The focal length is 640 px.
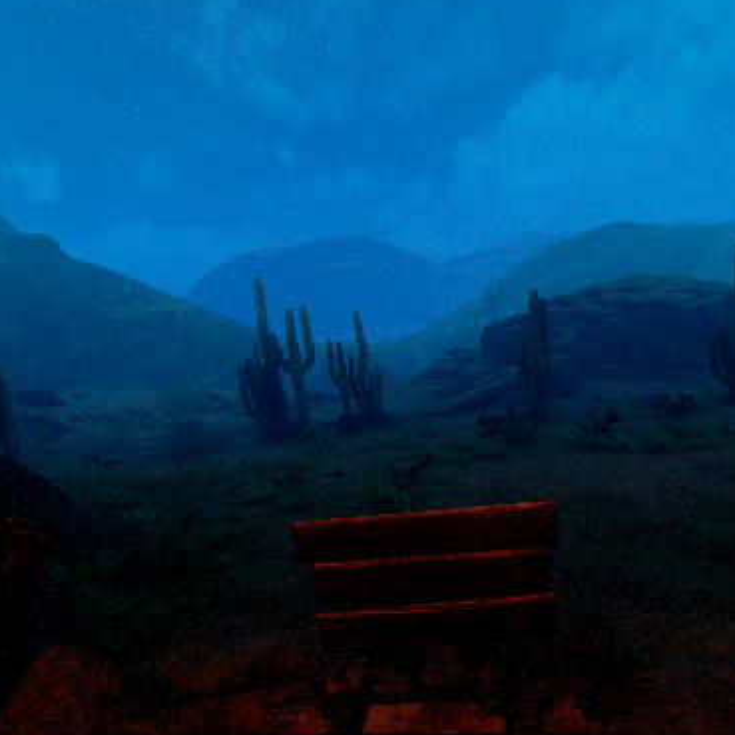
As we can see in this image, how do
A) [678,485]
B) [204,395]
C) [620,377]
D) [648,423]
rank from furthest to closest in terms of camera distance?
[204,395], [620,377], [648,423], [678,485]

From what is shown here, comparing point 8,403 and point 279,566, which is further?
point 8,403

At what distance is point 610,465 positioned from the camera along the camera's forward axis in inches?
404

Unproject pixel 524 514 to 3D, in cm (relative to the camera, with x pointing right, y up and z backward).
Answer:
(68, -66, -272)

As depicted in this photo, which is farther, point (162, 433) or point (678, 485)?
point (162, 433)

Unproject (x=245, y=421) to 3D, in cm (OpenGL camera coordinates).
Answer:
(-590, -280, -3056)

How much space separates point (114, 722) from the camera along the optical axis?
2.96m

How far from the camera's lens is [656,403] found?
708 inches

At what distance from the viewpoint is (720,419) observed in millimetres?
13972

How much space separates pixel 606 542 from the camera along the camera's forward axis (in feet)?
20.3

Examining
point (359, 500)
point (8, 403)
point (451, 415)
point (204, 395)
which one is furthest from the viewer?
point (204, 395)

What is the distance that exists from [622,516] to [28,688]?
619 cm

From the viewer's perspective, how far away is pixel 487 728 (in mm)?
2348

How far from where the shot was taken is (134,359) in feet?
163

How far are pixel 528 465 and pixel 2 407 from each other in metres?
14.4

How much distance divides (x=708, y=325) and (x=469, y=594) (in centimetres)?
2849

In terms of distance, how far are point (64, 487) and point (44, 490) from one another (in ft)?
18.5

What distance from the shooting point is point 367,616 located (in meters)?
2.84

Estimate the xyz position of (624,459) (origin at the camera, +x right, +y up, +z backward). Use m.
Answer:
(4.27, -1.60, -10.65)

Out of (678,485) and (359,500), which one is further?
(359,500)

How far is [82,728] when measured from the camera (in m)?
2.78

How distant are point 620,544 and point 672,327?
79.9ft

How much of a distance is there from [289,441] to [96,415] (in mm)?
16026
